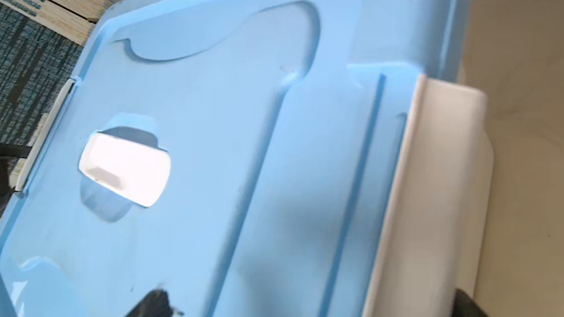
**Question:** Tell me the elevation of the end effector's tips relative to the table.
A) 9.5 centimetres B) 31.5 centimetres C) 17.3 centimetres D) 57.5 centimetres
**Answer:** C

